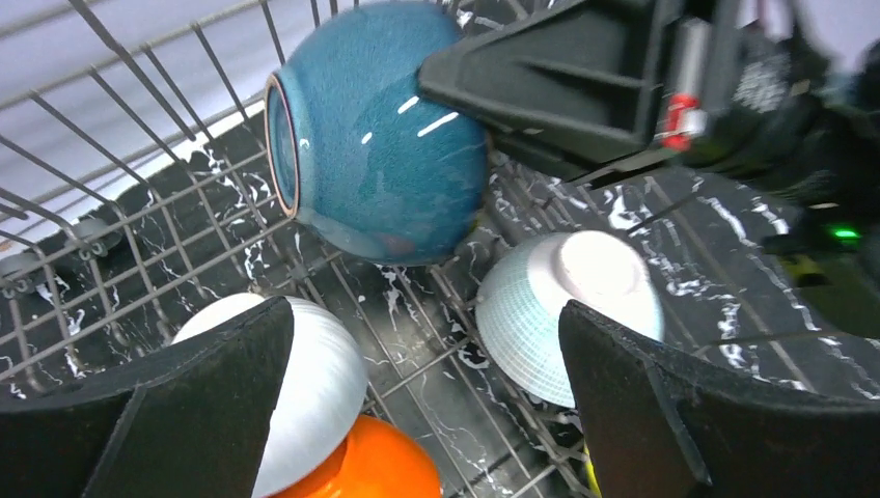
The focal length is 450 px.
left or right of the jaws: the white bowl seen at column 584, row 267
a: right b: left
a
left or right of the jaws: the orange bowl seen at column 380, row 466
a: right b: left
b
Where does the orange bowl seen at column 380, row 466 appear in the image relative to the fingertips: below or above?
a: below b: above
a
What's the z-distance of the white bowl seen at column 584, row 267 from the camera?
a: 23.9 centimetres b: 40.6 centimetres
a
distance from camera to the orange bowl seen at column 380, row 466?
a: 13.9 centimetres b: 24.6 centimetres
b
